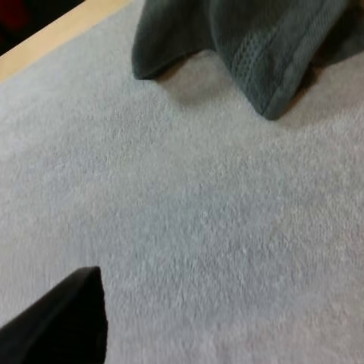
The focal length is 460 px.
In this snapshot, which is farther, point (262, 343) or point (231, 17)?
point (231, 17)

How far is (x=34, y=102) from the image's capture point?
619 mm

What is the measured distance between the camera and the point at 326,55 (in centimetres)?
37.6

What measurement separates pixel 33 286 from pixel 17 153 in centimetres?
18.9

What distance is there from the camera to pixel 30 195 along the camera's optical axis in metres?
0.555

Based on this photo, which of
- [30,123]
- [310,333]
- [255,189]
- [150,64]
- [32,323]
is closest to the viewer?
[32,323]

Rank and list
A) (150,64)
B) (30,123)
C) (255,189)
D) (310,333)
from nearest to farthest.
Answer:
1. (310,333)
2. (255,189)
3. (150,64)
4. (30,123)

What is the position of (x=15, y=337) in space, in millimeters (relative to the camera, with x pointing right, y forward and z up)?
(-27, 76, -25)

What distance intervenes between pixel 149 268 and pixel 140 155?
120mm

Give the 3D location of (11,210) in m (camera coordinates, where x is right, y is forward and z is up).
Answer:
(-0.203, 0.568, -0.034)

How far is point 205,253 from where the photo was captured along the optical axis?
0.381m

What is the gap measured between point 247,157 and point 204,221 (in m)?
0.066

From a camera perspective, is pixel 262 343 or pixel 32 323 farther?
pixel 262 343

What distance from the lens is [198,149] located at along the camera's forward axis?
1.397 ft

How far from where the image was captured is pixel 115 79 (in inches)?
21.11

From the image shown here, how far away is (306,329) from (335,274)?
0.137 feet

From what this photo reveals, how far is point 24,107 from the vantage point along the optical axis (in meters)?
0.630

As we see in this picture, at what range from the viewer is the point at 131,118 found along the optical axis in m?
0.496

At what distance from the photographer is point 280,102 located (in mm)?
371

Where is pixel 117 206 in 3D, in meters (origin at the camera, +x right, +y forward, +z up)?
(-0.063, 0.463, -0.024)

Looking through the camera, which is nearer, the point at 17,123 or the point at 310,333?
the point at 310,333

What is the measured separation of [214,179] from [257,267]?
9.1cm

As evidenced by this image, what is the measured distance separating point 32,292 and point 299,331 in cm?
29.8
